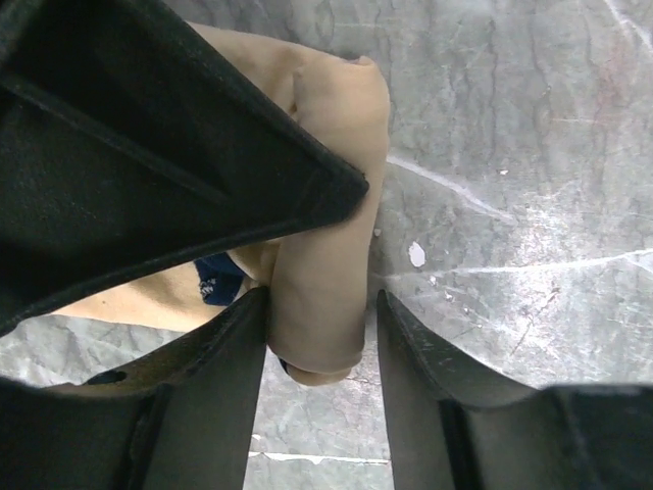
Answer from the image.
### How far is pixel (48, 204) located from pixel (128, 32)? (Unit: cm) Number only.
3

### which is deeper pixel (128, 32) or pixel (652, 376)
pixel (652, 376)

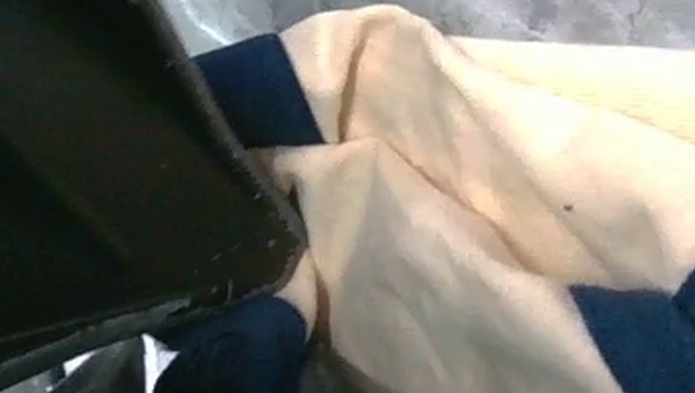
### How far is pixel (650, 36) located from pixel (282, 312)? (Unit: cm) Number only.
6

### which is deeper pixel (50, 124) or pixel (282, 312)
pixel (282, 312)

